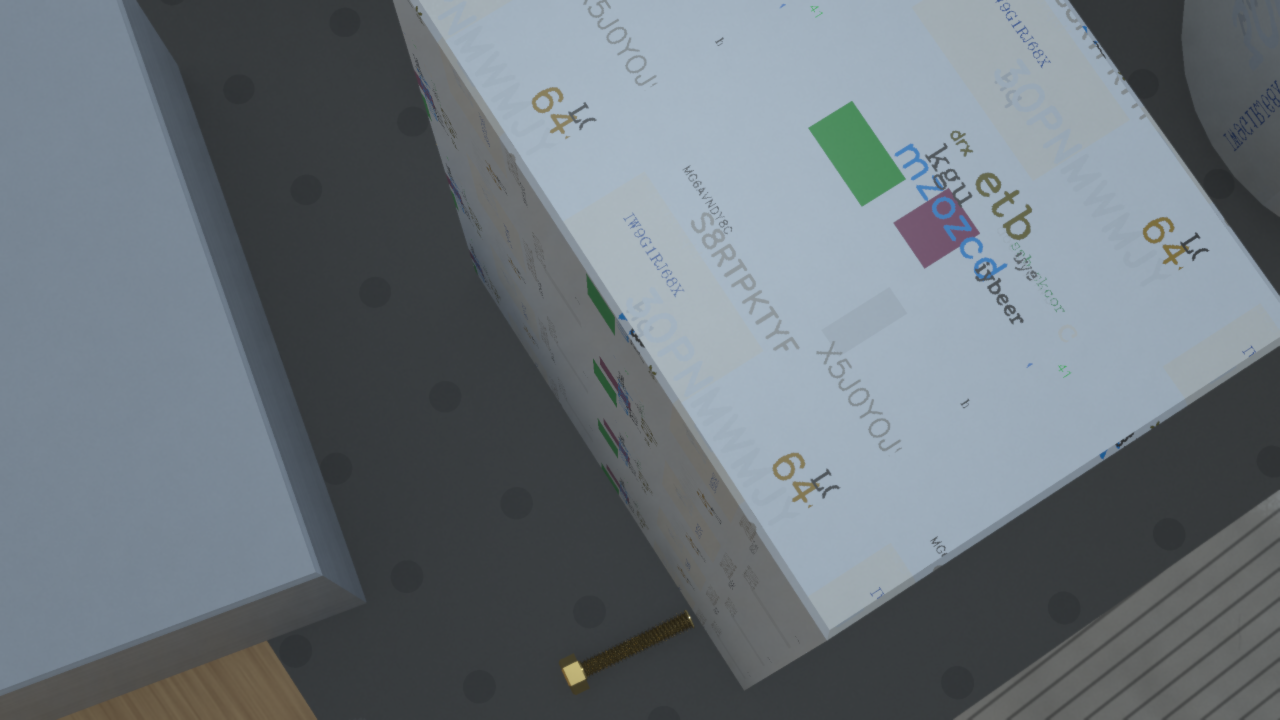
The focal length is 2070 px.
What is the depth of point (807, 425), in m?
0.233
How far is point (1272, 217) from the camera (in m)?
0.407
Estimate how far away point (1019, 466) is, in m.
0.232
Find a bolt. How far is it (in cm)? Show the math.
Location: (624, 650)
Edge pixels: (566, 678), (689, 617)
Span in the image = sqrt((689 - 566)^2 + (678 - 617)^2) = 137 px
Physical span ≈ 2.6 cm
Depth = focal length * physical span / span in the image = 2070 * 2.6 / 137 = 39.3 cm
